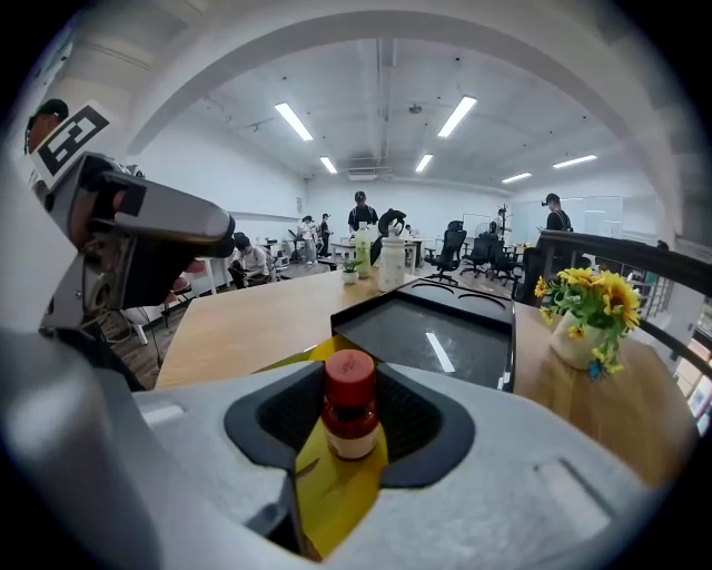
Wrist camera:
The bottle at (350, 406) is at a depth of 9 cm.
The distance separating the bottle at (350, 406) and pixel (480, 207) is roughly 675 cm.
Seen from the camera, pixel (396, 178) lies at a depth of 497 cm.
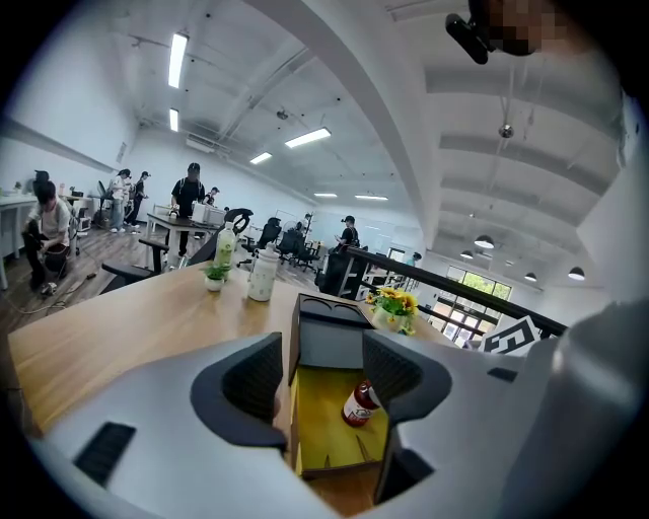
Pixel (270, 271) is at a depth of 46 cm.
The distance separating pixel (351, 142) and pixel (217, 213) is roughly 333 cm.
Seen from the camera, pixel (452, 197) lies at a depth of 368 cm.
